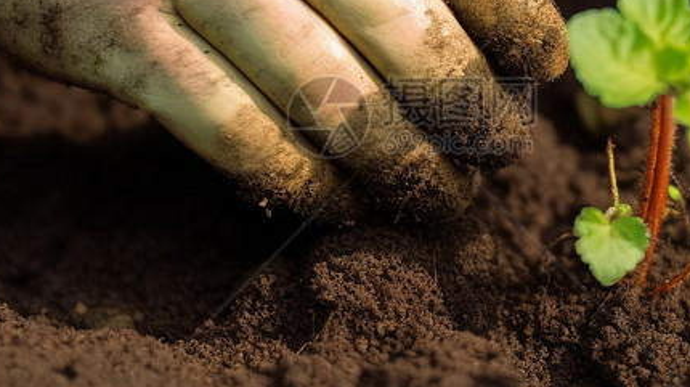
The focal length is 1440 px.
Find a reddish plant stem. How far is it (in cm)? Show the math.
Location: (655, 179)
Opposite edges: (642, 285), (665, 97)
Size in the image = √((665 - 642)² + (285 - 97)²) = 189 px
Real size ≈ 5.3 cm
Distance from the camera = focal length · real size / size in the image = 1440 · 5.3 / 189 = 40.4 cm
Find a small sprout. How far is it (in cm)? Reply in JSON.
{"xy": [674, 52], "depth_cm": 36.1}
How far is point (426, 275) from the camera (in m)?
0.420
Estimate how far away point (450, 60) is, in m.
0.408
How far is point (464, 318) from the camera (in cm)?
41.6
